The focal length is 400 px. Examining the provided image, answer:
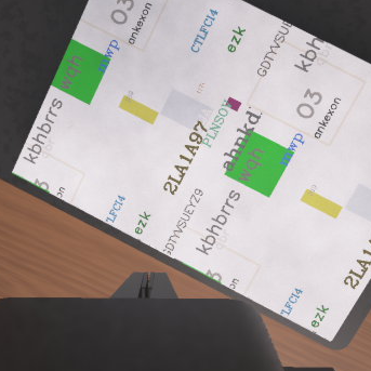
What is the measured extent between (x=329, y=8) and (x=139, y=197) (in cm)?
16.7

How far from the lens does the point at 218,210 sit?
0.236 metres

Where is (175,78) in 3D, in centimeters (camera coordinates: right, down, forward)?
(-0.6, -6.1, 23.0)

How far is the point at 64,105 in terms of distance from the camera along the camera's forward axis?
235 mm

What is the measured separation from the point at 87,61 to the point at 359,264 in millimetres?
196

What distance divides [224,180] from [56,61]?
140 millimetres

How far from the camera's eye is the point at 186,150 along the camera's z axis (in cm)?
23.4

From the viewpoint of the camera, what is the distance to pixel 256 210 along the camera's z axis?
0.235 m

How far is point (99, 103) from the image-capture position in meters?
0.234

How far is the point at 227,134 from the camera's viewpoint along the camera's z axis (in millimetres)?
231

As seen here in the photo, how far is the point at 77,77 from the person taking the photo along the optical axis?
0.233 metres

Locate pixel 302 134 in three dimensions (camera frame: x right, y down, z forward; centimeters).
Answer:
(6.6, -2.9, 22.9)

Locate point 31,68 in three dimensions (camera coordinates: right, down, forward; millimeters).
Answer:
(-105, -80, 269)

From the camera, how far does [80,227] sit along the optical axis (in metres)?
0.280

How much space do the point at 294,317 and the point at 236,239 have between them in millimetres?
58

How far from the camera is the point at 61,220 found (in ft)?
0.918
